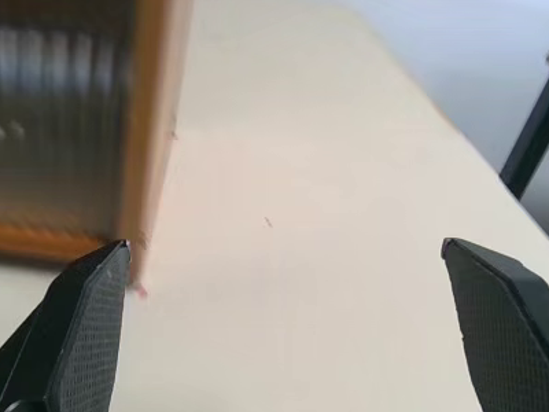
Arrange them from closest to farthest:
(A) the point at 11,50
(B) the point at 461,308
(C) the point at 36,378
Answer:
(C) the point at 36,378 < (B) the point at 461,308 < (A) the point at 11,50

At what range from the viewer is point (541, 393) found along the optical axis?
74 millimetres

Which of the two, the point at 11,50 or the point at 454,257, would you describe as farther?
the point at 11,50

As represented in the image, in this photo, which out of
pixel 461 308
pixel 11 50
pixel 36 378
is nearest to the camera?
pixel 36 378

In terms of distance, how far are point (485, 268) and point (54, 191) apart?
17.1 centimetres

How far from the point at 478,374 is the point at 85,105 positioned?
156 mm

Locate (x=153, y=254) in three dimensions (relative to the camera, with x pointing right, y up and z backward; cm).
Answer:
(-5.6, -2.3, -24.7)

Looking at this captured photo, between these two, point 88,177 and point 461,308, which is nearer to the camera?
point 461,308

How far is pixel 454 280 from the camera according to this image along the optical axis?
110mm

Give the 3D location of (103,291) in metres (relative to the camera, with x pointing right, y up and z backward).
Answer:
(-0.029, -0.015, -0.090)

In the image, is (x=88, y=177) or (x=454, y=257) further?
(x=88, y=177)

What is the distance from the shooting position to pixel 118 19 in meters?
0.175

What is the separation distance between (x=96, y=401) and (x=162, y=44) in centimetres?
13.0

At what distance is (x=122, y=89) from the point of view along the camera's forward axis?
0.189m

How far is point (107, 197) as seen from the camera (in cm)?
21.3

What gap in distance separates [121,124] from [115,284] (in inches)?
4.36

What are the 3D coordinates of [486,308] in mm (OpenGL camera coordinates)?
(36, -18, -93)

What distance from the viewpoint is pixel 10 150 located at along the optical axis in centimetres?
20.1

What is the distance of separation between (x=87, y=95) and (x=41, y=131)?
24mm

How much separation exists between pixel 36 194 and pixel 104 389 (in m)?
0.145

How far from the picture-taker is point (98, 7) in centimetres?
17.3

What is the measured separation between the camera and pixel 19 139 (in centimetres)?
19.8

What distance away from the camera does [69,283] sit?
0.276ft
